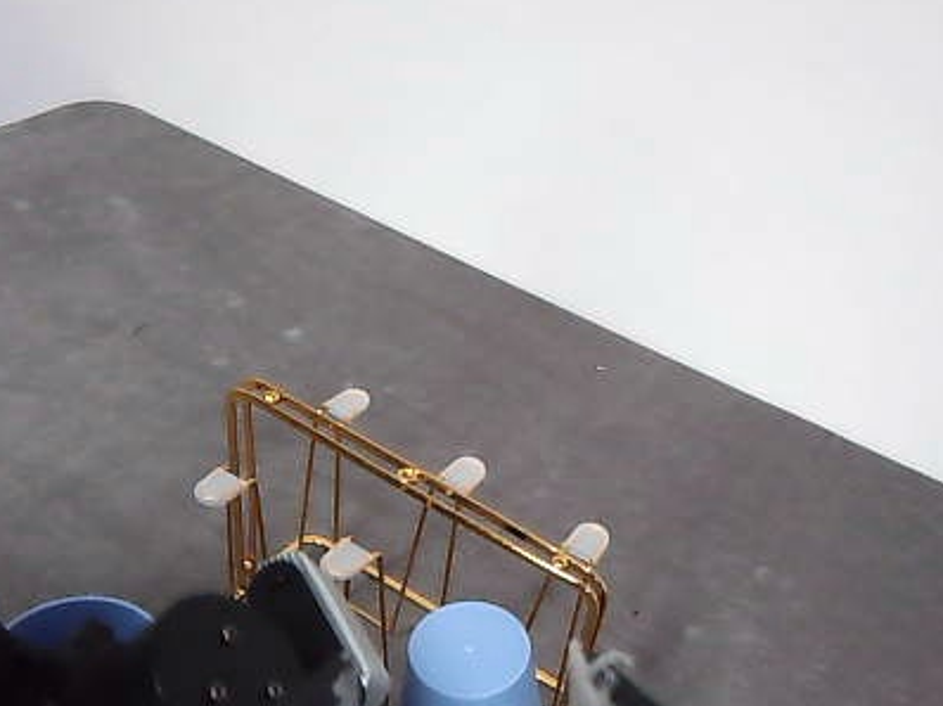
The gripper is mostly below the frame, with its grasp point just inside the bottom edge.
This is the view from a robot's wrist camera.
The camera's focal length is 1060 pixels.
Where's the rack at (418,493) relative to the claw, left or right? left
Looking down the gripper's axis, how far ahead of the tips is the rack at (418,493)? 392 mm
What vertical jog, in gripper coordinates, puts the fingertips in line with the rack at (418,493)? 135 mm down
